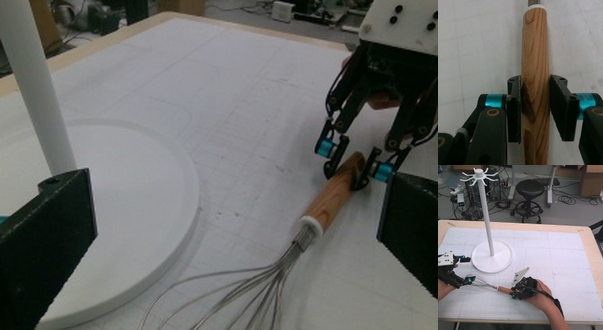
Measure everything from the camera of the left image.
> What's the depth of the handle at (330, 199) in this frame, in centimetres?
It's 23.5 cm away.
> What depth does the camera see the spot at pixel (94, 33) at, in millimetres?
I'd say 2266 mm.
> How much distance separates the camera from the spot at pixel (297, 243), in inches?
The spot at pixel (297, 243) sits about 8.5 in away.
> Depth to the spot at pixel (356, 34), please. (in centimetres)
Roughly 302.0 cm.
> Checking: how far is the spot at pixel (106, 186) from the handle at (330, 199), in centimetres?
Around 17.9 cm, point to point.
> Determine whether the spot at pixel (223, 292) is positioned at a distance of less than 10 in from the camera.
Yes.
